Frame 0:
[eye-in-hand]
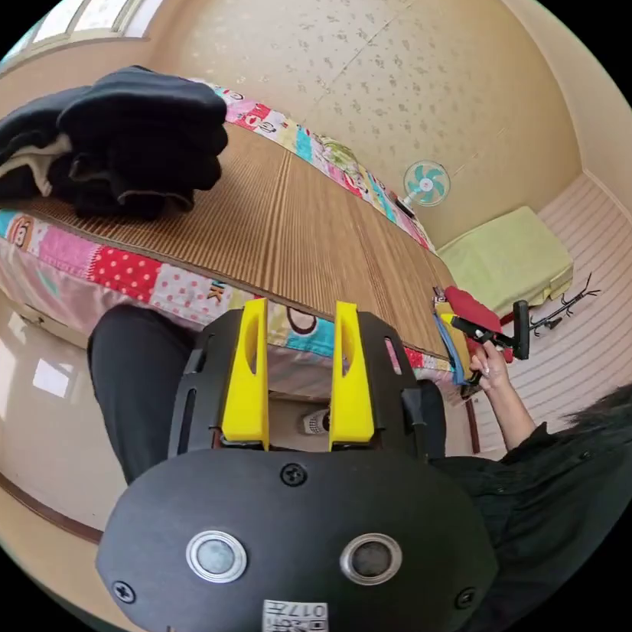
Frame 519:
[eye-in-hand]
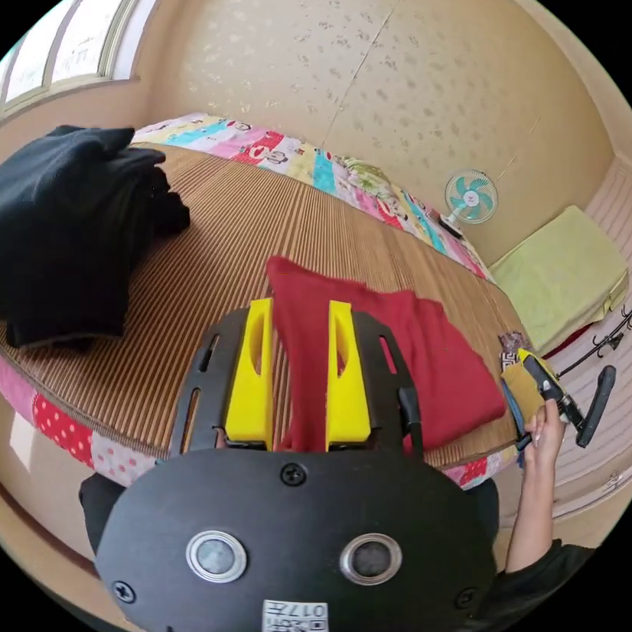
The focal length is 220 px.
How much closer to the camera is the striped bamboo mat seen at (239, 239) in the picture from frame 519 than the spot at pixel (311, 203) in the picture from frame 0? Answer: 26.0 cm
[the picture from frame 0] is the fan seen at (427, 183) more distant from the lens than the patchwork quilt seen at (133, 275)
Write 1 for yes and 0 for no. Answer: 1
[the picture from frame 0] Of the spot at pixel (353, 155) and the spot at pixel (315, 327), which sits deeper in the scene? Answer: the spot at pixel (353, 155)
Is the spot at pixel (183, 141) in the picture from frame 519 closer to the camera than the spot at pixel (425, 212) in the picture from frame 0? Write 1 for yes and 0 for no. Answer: 1
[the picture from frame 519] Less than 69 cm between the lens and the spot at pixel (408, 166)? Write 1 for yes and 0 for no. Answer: 0
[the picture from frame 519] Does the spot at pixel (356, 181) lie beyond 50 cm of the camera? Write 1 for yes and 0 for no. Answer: 1
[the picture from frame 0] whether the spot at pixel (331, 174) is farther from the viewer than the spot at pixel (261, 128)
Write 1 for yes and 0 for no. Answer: 1
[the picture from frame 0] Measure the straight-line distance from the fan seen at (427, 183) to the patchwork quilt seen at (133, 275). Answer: 193.9 cm
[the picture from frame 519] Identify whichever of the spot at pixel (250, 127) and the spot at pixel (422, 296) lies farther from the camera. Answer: the spot at pixel (250, 127)
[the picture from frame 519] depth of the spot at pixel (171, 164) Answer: 49.1 cm
